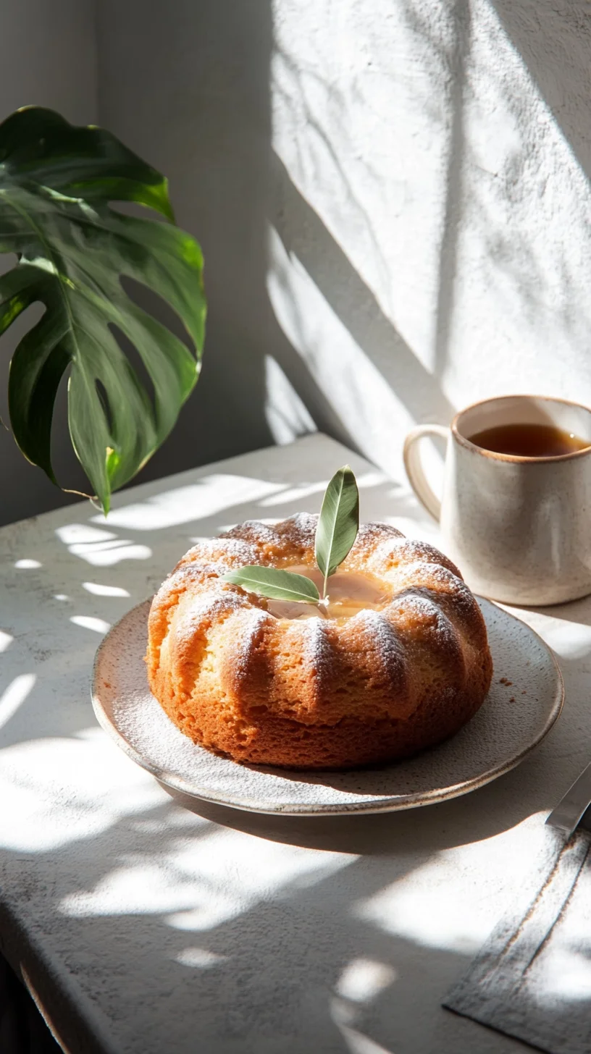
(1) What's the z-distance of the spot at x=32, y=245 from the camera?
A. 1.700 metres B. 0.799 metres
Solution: B
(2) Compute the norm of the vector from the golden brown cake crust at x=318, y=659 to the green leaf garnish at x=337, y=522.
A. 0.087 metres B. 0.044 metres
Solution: A
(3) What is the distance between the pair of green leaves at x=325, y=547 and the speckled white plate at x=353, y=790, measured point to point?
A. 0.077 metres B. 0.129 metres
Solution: B
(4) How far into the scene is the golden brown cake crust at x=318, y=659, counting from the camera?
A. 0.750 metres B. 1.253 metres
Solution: A
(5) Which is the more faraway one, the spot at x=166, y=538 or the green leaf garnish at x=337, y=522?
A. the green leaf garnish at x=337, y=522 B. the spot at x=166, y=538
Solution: B
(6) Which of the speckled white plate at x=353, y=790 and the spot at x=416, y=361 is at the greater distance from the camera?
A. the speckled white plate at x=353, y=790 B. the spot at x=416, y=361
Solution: B
